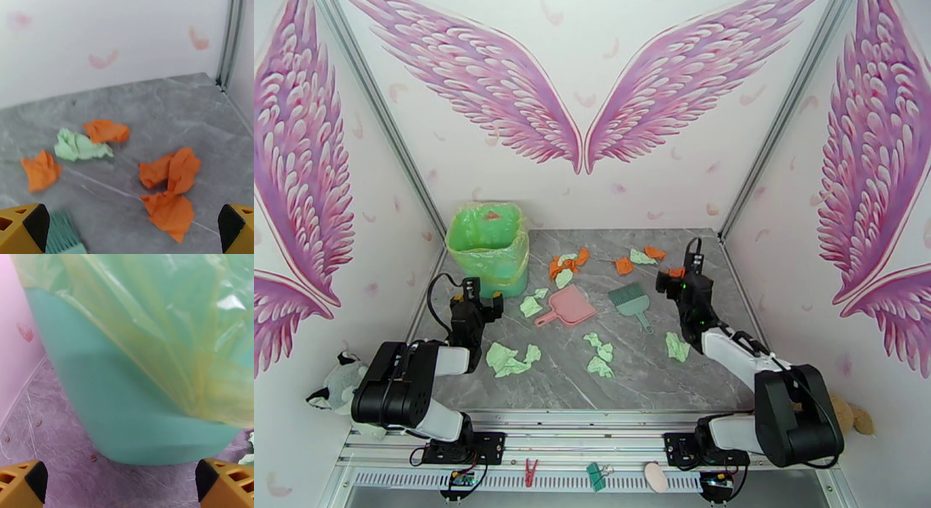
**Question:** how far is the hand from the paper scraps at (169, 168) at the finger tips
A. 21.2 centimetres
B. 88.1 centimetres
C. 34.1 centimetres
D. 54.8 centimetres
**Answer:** A.

